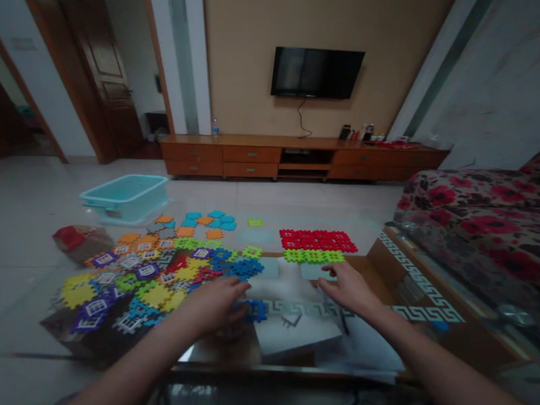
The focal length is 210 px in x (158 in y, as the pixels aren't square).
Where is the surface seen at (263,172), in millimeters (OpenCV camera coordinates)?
(-64, -374, 1957)

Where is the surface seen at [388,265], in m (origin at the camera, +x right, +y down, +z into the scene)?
(0.509, 0.357, 0.960)

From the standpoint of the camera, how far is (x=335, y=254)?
2.038 ft

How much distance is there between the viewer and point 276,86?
3.960 meters

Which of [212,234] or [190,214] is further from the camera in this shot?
[190,214]

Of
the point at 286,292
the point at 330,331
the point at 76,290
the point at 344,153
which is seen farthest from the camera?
the point at 344,153

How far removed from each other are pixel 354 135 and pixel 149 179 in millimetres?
2172

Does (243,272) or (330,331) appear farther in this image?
(330,331)

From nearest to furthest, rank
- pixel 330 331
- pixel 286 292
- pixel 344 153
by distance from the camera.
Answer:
pixel 330 331 → pixel 286 292 → pixel 344 153

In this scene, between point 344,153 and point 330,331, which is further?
point 344,153

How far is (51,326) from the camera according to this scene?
52.7 cm

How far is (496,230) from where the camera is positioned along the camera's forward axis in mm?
901

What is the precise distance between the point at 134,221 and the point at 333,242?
2.149 feet

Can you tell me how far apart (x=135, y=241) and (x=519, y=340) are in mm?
1466

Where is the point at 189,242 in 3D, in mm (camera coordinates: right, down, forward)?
(-239, 155, 602)

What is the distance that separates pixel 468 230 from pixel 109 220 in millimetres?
1395

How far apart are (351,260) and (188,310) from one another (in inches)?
36.84

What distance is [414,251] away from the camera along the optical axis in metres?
0.798

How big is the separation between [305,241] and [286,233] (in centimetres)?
6.5

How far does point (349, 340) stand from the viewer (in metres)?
0.681

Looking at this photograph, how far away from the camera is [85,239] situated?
3.151 ft

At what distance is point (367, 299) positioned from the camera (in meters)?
0.385

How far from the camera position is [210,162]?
1854 mm
